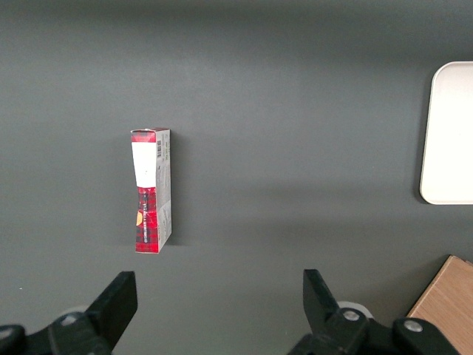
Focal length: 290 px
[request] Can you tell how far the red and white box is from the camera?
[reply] 429 mm
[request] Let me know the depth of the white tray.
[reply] 544 mm
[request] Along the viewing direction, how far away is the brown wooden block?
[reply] 539 mm
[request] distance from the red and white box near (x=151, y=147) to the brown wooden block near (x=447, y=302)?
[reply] 606 mm
